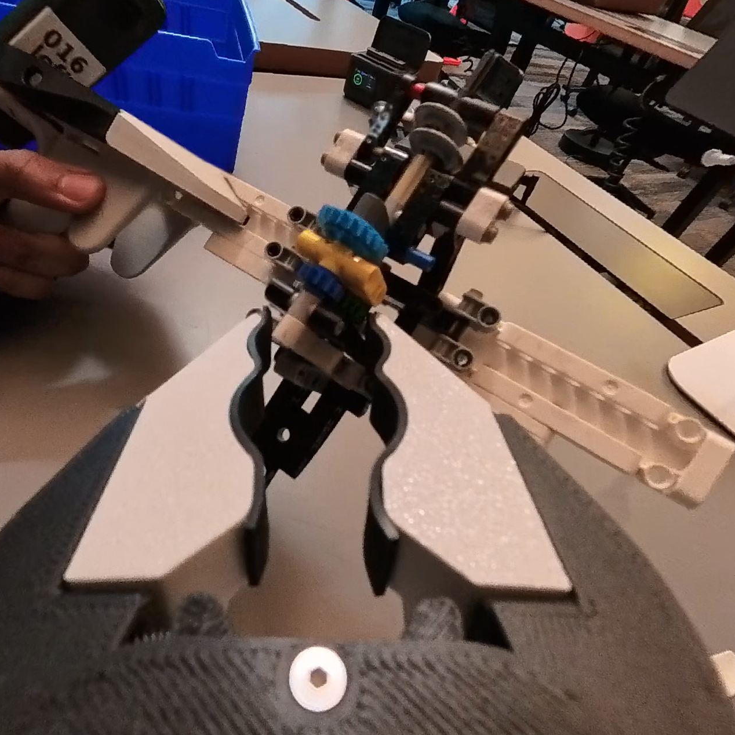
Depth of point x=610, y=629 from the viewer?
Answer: 6.2 centimetres
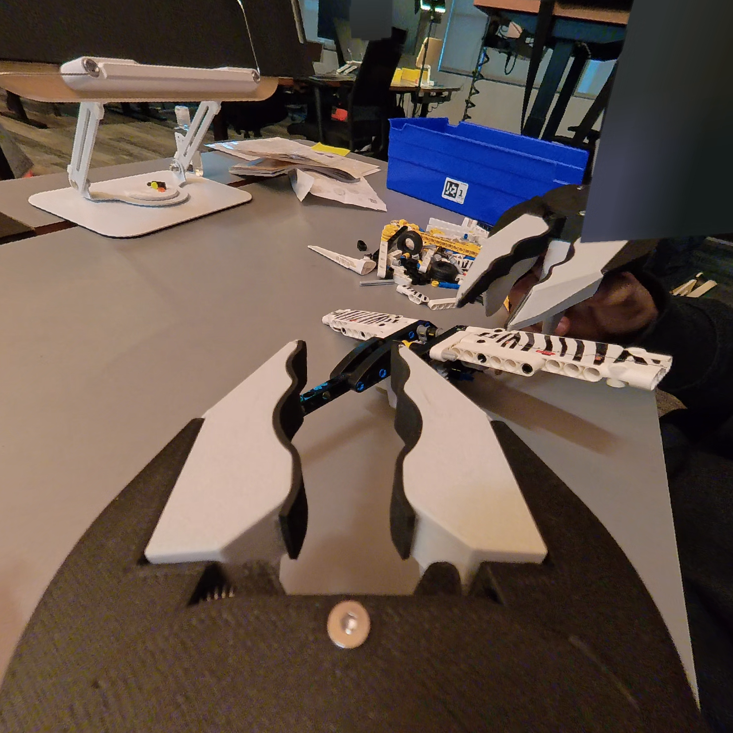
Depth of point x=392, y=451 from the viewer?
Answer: 22.2 centimetres
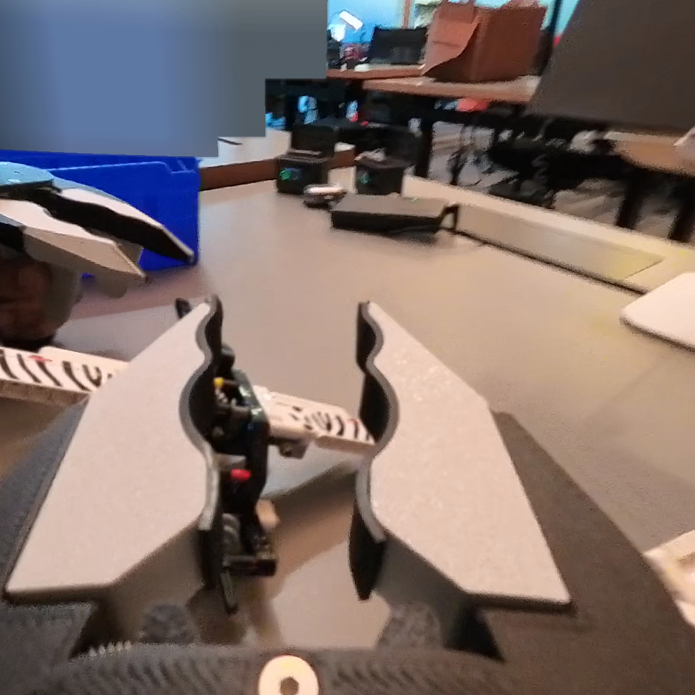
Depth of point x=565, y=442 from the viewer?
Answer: 29.5 centimetres
